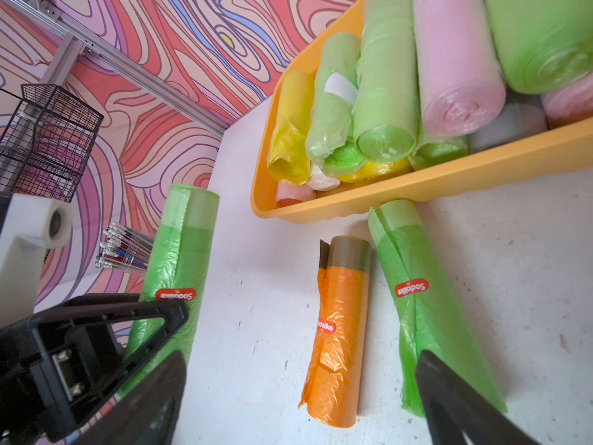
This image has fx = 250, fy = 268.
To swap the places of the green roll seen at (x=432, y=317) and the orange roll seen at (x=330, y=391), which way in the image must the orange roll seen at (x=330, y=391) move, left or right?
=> Right.
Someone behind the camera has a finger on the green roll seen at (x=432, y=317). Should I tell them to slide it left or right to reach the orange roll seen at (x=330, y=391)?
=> Left.
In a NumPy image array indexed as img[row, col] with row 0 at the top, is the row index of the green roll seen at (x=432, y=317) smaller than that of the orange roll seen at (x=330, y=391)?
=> Yes.
